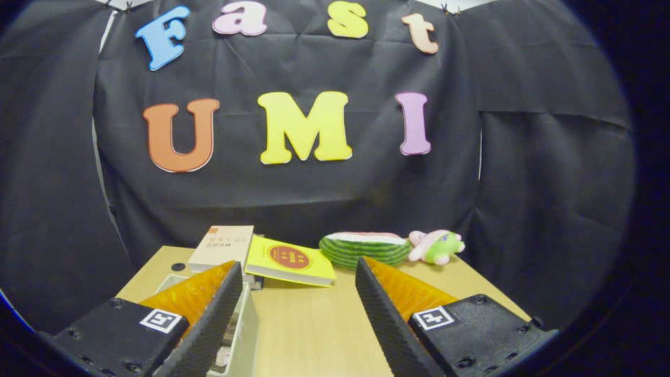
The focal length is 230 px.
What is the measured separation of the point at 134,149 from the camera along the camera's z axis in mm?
673

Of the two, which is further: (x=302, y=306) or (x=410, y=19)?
(x=410, y=19)

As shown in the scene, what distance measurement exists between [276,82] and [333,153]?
1.295 ft

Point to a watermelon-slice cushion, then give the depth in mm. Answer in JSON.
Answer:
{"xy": [364, 248], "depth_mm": 675}

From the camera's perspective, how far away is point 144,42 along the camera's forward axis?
1.856ft

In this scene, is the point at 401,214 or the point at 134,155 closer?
the point at 134,155

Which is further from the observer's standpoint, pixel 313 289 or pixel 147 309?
pixel 313 289

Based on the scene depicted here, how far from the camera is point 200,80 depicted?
0.708 m

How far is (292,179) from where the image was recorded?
0.887 metres

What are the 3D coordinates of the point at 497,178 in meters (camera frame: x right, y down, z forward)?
(0.857, -0.044, 1.001)

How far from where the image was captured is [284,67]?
787mm

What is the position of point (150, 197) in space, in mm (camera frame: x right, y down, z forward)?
(-747, 55, 733)

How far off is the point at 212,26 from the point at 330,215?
107.6 cm

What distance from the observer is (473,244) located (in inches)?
45.34

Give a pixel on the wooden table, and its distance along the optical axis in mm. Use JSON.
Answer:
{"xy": [311, 339], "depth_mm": 421}

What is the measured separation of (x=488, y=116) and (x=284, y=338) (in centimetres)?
134.7

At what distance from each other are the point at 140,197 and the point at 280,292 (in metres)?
0.721

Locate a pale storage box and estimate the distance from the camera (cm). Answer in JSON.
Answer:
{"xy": [241, 346], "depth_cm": 27.6}

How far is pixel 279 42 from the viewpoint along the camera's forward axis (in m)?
0.753

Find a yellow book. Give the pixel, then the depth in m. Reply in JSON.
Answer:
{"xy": [289, 260], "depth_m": 0.640}

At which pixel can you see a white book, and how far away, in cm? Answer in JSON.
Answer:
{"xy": [222, 246], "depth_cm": 62.2}

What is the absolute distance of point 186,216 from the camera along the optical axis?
79.2cm
